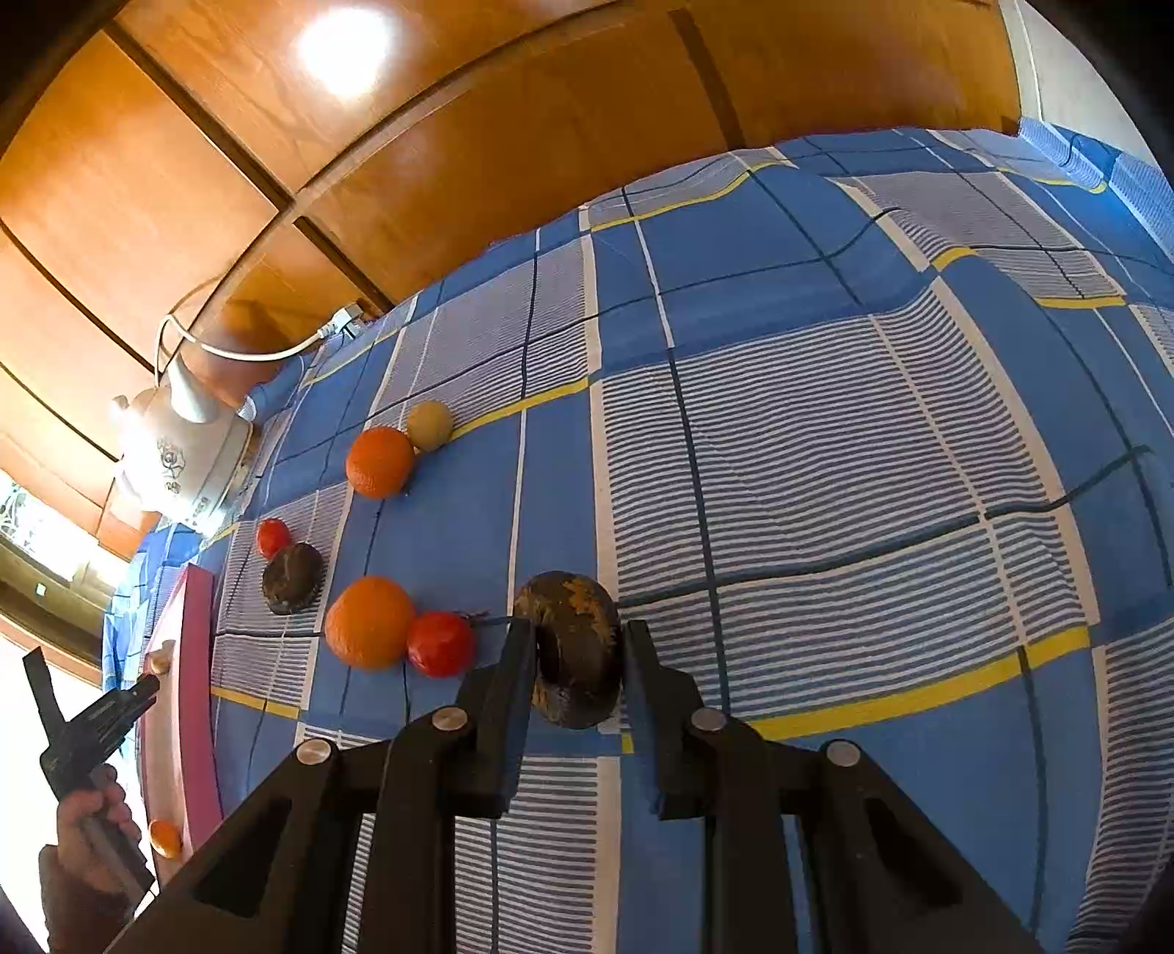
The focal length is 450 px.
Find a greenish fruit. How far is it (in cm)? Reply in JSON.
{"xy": [430, 424], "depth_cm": 22.9}
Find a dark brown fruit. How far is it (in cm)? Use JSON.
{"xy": [577, 646], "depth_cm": 12.1}
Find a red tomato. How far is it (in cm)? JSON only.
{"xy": [441, 644], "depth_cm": 15.3}
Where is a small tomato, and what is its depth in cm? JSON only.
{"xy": [272, 536], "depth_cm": 25.7}
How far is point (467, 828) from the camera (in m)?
0.129
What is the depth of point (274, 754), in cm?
18.4
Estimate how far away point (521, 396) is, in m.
0.225
